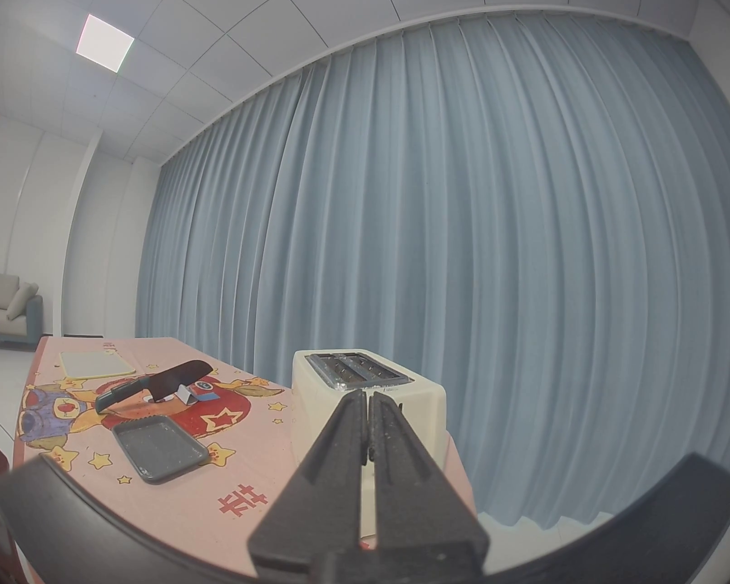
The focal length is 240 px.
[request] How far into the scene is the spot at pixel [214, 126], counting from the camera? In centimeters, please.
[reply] Around 201.0 centimeters.
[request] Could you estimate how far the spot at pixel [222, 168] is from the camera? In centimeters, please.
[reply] Roughly 171.9 centimeters.
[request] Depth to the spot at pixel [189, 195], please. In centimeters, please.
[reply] Its depth is about 202.5 centimeters.
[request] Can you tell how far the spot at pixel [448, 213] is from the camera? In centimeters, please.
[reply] About 84.3 centimeters from the camera.
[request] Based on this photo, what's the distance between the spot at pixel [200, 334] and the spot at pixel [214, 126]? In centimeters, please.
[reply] Around 226.1 centimeters.
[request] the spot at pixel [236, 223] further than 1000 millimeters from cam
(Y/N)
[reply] Y
